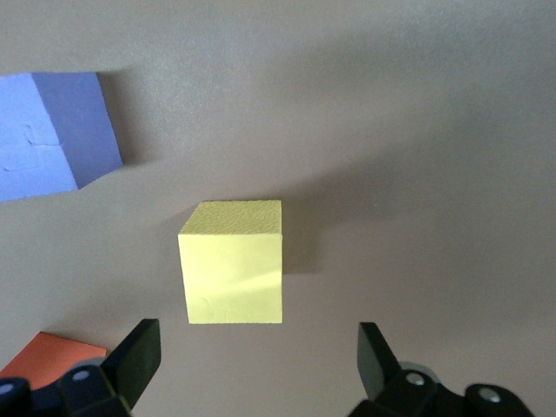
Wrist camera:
**Question:** If a card slides sideways across the lens and the orange block at (52, 356) is still visible after the yellow block at (233, 265) is hidden, which side did the card come from, right or left? Return JSON.
**Answer:** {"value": "right"}

**Question:** Seen from the reverse side of a transparent slide of this photo, which side of the yellow block at (233, 265) is the orange block at (52, 356) on: left or right? Return JSON.
**Answer:** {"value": "right"}

**Question:** If the two objects were slid sideways until they lined up along the camera's line of sight, which would block the other from view, the orange block at (52, 356) or the purple block at (56, 134)? Return JSON.
**Answer:** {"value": "the purple block"}

**Question:** Sliding a ruler held flat across the picture from its top edge downward, which of the yellow block at (233, 265) or the purple block at (56, 134) does the ruler reach first? Return JSON.
**Answer:** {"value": "the purple block"}

**Question:** A robot ignoring depth compares the image sizes of the orange block at (52, 356) and the purple block at (56, 134). Would it overestimate or underestimate the true size of the purple block at (56, 134) relative to the orange block at (52, 356)? Return JSON.
**Answer:** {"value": "overestimate"}

**Question:** If the photo is revealed on screen with a downward wipe, which of the orange block at (52, 356) or the purple block at (56, 134) shows up first? Return JSON.
**Answer:** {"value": "the purple block"}

